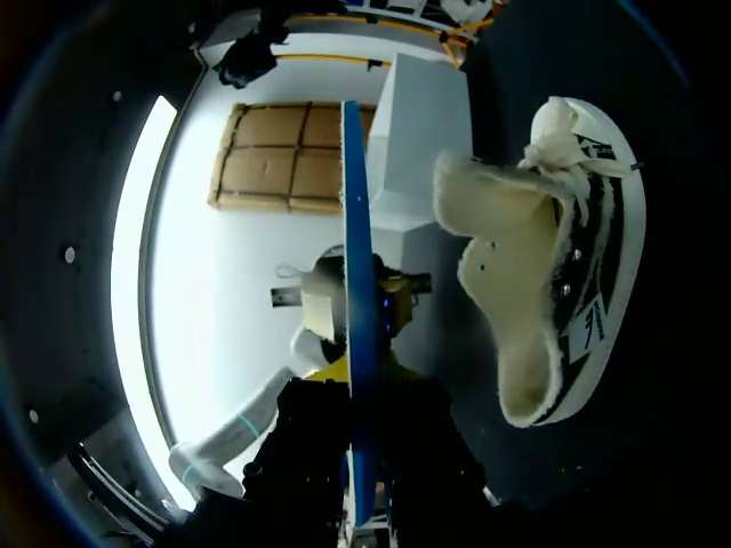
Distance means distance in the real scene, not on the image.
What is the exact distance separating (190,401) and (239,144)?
2044 millimetres

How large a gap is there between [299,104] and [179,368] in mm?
2194

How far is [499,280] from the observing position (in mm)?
152

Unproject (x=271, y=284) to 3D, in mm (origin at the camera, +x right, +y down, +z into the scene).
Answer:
(-609, 92, 1488)

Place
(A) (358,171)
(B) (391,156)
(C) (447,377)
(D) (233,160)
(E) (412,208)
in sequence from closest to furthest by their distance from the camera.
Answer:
(A) (358,171), (B) (391,156), (C) (447,377), (E) (412,208), (D) (233,160)

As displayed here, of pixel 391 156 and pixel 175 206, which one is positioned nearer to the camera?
pixel 391 156

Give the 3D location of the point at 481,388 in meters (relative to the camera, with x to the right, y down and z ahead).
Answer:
(0.146, 0.148, 0.252)

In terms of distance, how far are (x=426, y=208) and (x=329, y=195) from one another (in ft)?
3.62

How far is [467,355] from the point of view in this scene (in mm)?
301

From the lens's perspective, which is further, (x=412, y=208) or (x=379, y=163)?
(x=379, y=163)

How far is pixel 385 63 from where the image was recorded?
3.321 feet

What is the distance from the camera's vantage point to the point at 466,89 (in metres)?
0.32

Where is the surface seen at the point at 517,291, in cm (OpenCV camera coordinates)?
(10.9, 1.5, 14.7)

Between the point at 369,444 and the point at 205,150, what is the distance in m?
2.05

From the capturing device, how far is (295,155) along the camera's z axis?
53.68 inches

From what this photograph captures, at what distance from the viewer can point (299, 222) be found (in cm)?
149.6

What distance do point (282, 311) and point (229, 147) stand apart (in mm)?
1191

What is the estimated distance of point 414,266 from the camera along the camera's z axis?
23.41 inches

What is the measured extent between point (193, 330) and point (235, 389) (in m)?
0.54

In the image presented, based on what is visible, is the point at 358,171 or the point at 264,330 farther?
the point at 264,330

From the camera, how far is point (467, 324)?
1.042 ft

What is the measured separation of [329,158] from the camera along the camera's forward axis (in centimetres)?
137.5

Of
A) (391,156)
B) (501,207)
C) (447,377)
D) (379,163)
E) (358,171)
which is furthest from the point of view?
(379,163)
